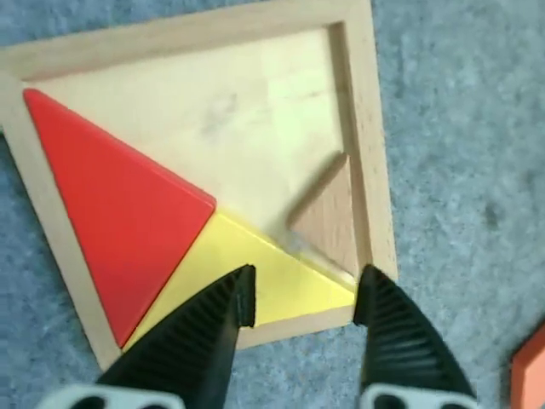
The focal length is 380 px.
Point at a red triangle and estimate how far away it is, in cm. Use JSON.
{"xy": [128, 221], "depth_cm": 13.2}
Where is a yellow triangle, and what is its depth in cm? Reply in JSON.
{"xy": [273, 289], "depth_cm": 14.4}
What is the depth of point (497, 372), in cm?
18.2
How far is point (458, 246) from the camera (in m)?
0.160
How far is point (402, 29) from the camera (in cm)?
13.4
